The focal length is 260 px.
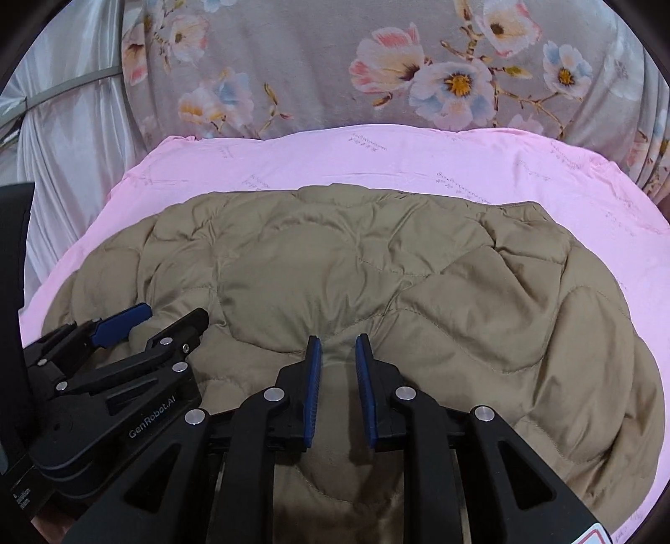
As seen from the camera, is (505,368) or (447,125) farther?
(447,125)

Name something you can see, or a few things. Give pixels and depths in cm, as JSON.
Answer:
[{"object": "grey floral blanket", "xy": [335, 71], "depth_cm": 46.4}]

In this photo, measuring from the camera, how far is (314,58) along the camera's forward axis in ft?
1.44

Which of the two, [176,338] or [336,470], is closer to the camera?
[336,470]

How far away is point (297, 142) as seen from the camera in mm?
549

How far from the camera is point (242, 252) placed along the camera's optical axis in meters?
0.17

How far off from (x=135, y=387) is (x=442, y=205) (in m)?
0.21

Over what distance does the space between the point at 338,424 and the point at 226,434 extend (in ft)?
0.18

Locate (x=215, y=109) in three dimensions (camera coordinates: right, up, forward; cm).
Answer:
(-35.0, 49.8, 57.3)

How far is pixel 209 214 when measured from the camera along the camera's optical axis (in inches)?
8.80

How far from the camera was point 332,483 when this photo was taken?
3.34 inches

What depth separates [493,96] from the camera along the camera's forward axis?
422 mm

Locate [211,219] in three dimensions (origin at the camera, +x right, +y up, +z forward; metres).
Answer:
(-0.117, 0.058, 0.219)

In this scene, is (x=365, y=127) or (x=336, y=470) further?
(x=365, y=127)

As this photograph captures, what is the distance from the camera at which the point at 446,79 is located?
426mm

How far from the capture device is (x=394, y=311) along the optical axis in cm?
13.0

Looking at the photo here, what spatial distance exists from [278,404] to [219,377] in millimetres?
61

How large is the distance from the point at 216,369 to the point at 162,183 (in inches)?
22.05
